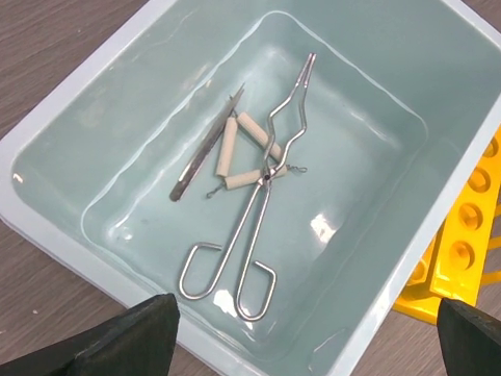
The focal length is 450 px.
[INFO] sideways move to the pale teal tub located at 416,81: right by 90 millimetres
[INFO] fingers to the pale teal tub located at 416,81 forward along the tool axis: 266 millimetres
